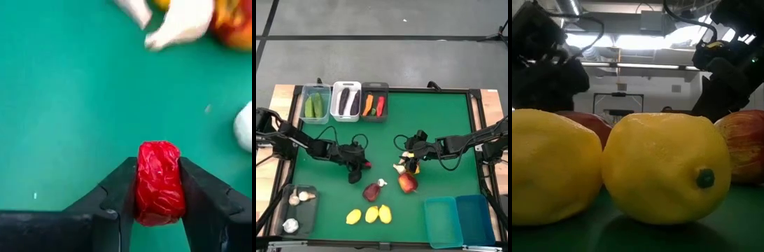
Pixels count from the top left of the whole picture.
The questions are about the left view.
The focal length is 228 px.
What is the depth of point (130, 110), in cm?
14.5
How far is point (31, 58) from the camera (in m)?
0.14
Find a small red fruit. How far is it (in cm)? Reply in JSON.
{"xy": [160, 180], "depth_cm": 8.9}
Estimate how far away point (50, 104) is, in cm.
13.2
